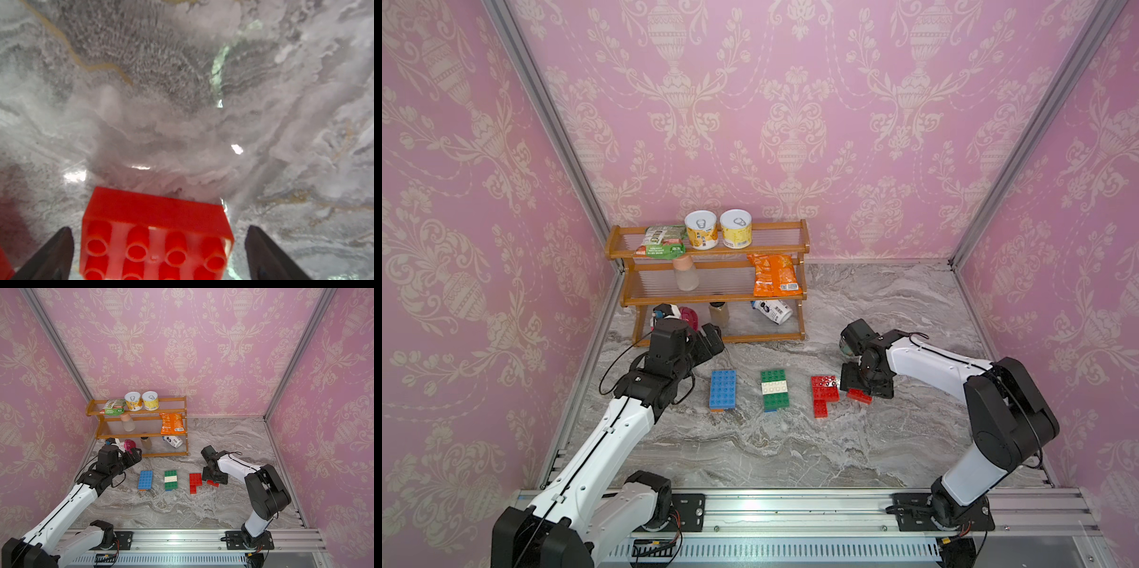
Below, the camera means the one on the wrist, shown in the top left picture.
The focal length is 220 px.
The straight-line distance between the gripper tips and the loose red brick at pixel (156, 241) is 0.7 cm.
